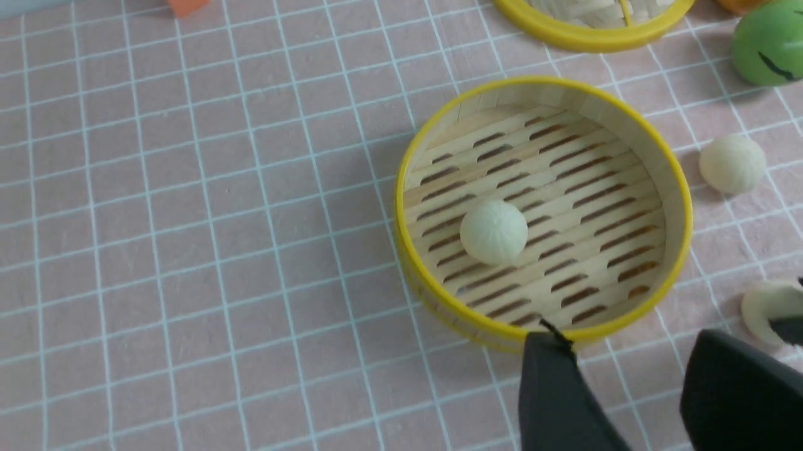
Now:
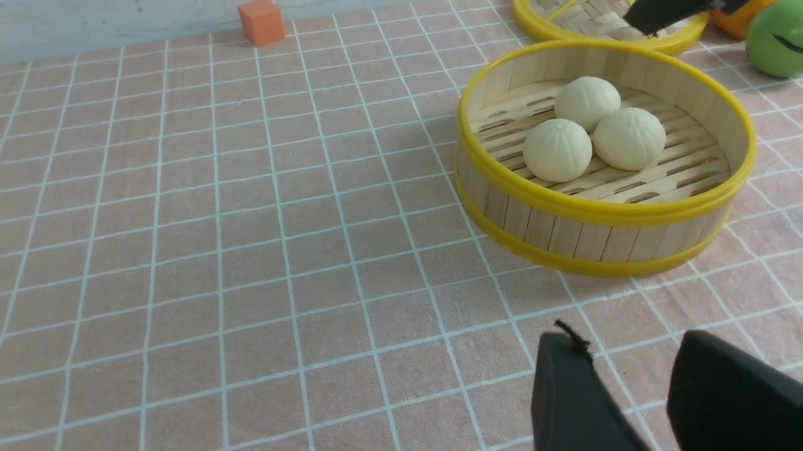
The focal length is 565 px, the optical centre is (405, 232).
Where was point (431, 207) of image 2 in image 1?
[370, 266]
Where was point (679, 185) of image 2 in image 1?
[609, 264]
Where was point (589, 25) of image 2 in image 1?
[561, 3]
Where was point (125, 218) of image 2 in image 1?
[67, 282]
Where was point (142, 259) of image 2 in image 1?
[92, 330]
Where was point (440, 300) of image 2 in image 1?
[373, 380]
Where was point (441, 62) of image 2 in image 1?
[390, 49]
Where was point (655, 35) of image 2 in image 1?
[634, 18]
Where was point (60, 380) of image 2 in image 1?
out of view
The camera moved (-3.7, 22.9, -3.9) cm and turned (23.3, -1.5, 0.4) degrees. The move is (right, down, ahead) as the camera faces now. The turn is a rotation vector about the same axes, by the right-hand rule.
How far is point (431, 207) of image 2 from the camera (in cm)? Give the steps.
In image 1: (370, 266)
Lens distortion: small
With the camera's turn undone = (370, 266) rotated by (-23.3, 1.5, -0.4) degrees = (383, 517)
Disparity in y = 517 − 207 = 310 px
Pixels from centre = 517 − 232 = 285 px
Depth = (focal length × move down − pixels from centre × move ahead) ÷ disparity = (565 × 22.9 − 285 × (-3.9)) ÷ 310 = (12938.5 − (-1111.5)) ÷ 310 = 14050 ÷ 310 = 45.3 cm
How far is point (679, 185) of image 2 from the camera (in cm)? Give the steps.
In image 1: (609, 264)
Lens distortion: small
With the camera's turn undone = (609, 264) rotated by (-23.3, 1.5, -0.4) degrees = (652, 514)
Disparity in y = 514 − 185 = 329 px
Pixels from centre = 514 − 232 = 282 px
Depth = (focal length × move down − pixels from centre × move ahead) ÷ disparity = (565 × 22.9 − 282 × (-3.9)) ÷ 329 = (12938.5 − (-1099.8)) ÷ 329 = 14038.3 ÷ 329 = 42.7 cm
